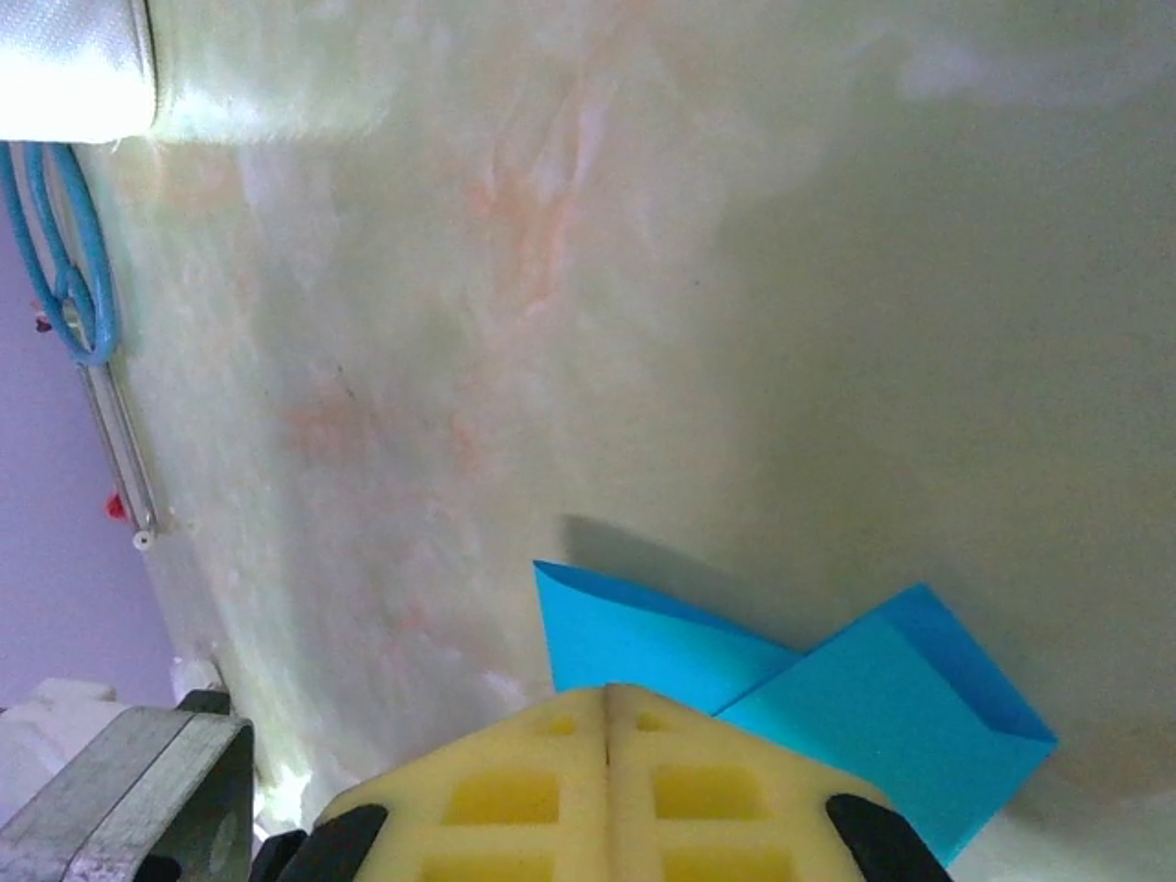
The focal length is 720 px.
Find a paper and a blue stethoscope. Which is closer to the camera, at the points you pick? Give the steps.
Paper: at (895, 702), depth ≈ 8.6 cm
Blue stethoscope: at (79, 307), depth ≈ 43.7 cm
Depths: 8.6 < 43.7
Closer: paper
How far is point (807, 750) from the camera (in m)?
0.10
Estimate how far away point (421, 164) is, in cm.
13.3
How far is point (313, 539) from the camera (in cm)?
23.8
